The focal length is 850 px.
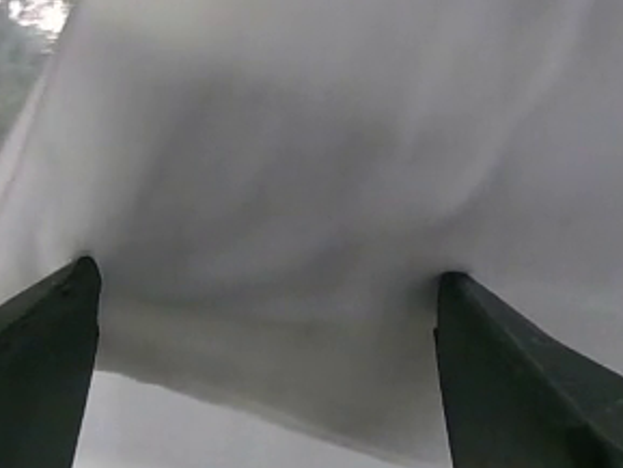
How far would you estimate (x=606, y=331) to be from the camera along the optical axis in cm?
16.0

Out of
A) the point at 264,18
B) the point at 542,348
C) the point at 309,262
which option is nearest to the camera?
the point at 542,348

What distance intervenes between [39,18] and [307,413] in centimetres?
9.1

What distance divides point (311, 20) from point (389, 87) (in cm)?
1.7

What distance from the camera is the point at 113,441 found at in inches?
6.97

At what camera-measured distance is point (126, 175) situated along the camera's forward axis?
0.15 m

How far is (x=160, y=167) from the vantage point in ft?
0.48

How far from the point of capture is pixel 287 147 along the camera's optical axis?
0.14m

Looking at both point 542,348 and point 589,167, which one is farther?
point 589,167

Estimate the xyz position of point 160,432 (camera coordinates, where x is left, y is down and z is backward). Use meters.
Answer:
(0.031, 0.041, -0.176)

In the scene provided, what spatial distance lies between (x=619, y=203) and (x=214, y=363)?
3.19 inches

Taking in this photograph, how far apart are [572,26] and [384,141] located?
0.115ft

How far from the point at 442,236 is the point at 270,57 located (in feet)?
0.15

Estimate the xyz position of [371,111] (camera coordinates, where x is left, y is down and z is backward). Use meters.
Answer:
(-0.010, -0.020, -0.139)

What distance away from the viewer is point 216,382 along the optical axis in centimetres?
16.9

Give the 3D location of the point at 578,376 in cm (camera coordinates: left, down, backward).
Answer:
(-3.0, 1.6, -9.7)

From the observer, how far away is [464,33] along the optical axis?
13.2cm

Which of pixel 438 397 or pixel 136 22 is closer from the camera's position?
pixel 136 22

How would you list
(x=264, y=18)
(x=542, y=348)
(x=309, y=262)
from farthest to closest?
(x=309, y=262)
(x=264, y=18)
(x=542, y=348)

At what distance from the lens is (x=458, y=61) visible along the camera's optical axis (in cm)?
13.5

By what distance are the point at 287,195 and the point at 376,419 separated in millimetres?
53

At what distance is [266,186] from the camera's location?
0.481 ft

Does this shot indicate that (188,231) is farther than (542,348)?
Yes
